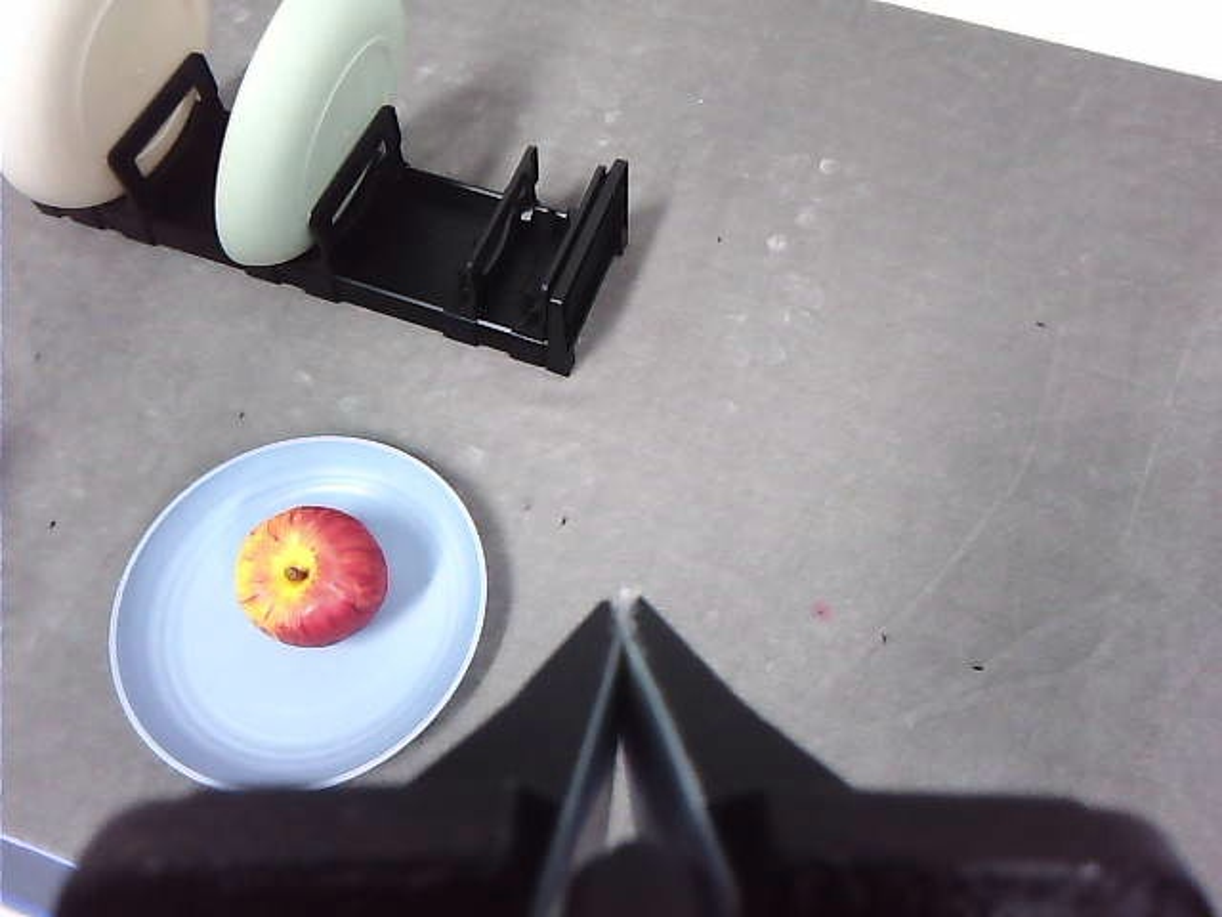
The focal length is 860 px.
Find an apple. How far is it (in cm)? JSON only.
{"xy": [312, 577], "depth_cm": 43.2}
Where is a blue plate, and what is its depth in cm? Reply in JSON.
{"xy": [239, 707], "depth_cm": 46.2}
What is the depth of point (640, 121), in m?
0.666
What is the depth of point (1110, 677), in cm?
48.4
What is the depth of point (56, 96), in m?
0.483
